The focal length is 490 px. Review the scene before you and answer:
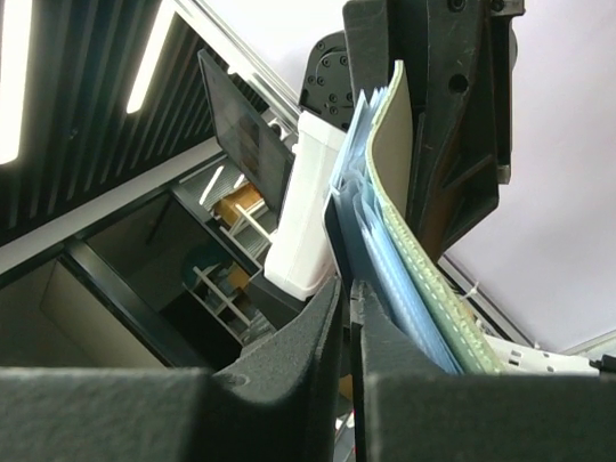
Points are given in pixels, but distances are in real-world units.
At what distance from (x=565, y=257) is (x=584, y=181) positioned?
0.393ft

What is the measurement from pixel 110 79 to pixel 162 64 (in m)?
0.448

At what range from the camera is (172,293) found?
4.675m

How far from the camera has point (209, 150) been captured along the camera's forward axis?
4904 mm

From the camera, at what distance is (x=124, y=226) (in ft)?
15.766

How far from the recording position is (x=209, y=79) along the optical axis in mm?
698

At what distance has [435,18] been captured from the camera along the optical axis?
0.192m

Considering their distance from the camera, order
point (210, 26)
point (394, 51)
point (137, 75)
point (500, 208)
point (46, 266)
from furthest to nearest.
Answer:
1. point (46, 266)
2. point (137, 75)
3. point (210, 26)
4. point (500, 208)
5. point (394, 51)

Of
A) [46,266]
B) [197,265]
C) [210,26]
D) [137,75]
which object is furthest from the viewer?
[197,265]

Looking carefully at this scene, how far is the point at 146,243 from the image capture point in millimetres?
4850

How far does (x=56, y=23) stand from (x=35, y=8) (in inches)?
5.96

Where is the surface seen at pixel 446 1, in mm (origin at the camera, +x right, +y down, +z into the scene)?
(55, -92, 189)

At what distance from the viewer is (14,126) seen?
2.817 meters

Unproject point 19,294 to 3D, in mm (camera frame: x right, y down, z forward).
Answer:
(-2239, 500, 4150)

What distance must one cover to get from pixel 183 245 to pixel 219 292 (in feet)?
2.092

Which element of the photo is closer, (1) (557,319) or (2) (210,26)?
(1) (557,319)

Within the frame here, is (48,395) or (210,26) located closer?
(48,395)

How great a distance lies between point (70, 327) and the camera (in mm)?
4431

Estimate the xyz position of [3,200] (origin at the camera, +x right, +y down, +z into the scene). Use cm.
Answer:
(-192.9, -19.9, 339.2)

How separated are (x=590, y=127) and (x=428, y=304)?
0.560 meters

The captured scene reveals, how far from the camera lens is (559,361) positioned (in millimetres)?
376

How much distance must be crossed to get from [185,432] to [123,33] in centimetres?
341.6

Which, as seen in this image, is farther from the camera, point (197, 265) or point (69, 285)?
point (197, 265)
